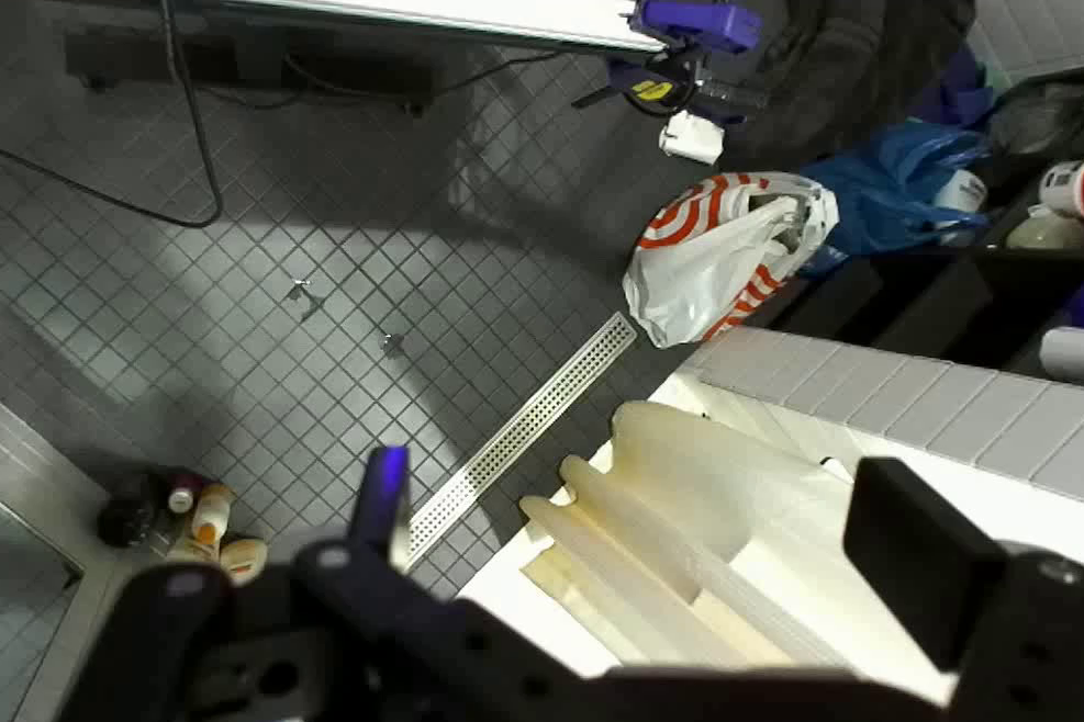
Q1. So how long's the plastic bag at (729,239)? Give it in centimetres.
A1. 38 cm

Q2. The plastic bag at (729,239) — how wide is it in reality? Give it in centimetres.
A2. 24 cm

